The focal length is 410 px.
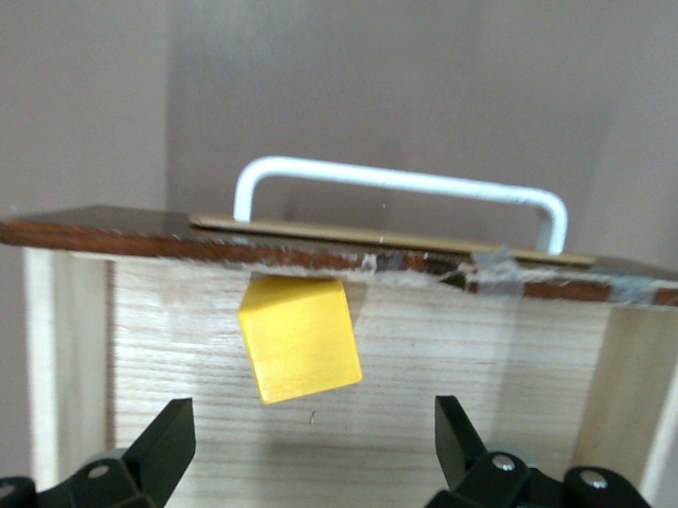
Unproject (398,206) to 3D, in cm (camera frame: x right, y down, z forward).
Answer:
(4.7, -4.0, 34.0)

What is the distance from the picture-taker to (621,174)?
35.0 cm

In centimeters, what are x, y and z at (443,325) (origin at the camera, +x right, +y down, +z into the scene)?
(6.2, 4.2, 24.8)

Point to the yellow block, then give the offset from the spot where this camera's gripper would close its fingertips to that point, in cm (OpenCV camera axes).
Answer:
(302,338), offset (-0.7, -2.3, 2.0)

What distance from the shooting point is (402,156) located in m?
0.327

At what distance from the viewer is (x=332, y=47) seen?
0.298 m

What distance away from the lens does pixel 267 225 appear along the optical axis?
0.183 metres

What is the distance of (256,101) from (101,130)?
0.116 m

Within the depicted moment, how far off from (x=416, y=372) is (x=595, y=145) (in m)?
0.250

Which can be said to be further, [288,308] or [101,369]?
[101,369]

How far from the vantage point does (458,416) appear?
0.429 feet

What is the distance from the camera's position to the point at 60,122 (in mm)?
294

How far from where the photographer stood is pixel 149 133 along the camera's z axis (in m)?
0.303

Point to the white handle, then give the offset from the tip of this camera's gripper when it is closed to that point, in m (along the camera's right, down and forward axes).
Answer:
(404,181), offset (0.040, -0.095, 0.028)

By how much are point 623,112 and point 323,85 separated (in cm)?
24.8

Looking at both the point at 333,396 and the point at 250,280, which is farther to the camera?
the point at 333,396

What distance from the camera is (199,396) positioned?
0.242 metres

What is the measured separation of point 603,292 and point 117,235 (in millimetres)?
199

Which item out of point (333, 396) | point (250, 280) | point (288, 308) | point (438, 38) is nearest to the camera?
point (288, 308)
